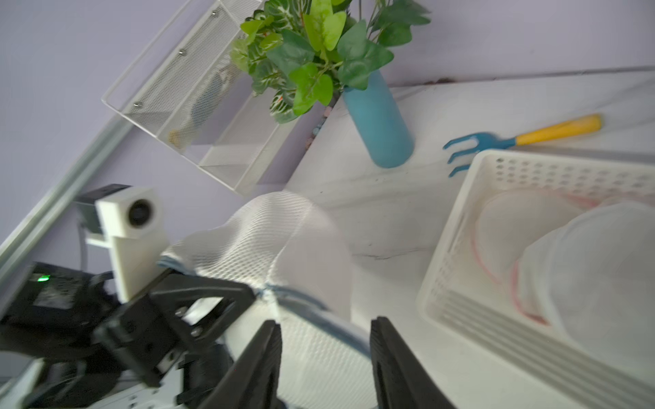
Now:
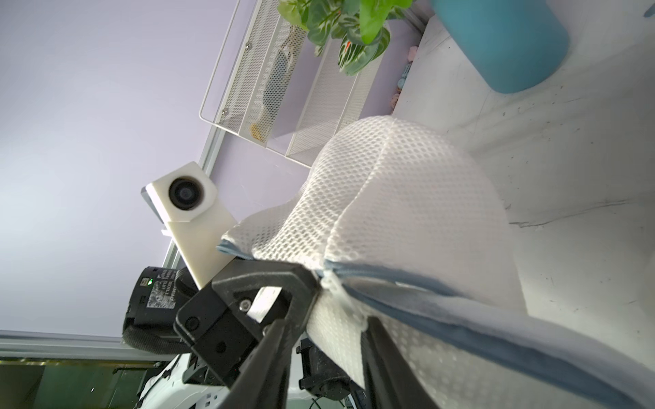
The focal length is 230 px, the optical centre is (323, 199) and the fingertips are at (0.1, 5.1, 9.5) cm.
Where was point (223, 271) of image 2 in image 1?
[156, 281]
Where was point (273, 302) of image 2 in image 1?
[211, 309]
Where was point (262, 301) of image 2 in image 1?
[200, 308]
